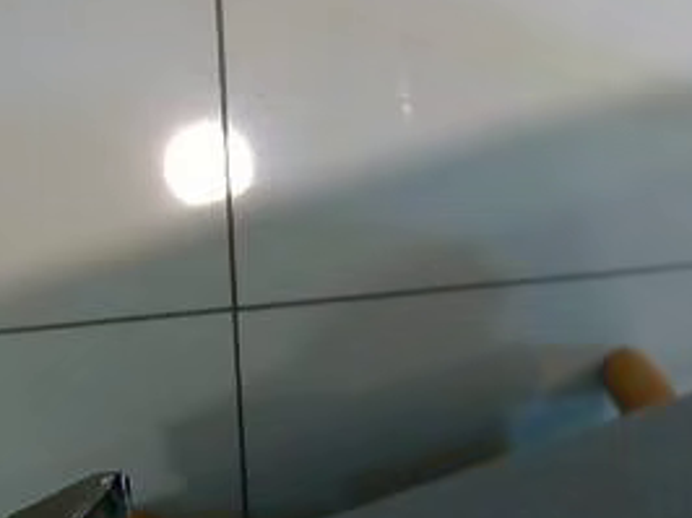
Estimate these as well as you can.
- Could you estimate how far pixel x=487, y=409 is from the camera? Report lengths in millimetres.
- 865 mm
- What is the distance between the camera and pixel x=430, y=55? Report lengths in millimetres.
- 742 mm
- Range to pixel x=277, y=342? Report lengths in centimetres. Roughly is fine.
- 79 cm
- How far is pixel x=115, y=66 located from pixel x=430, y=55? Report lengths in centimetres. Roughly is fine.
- 21 cm
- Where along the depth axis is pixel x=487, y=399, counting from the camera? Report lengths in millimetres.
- 861 mm
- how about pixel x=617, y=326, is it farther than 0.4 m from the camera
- yes
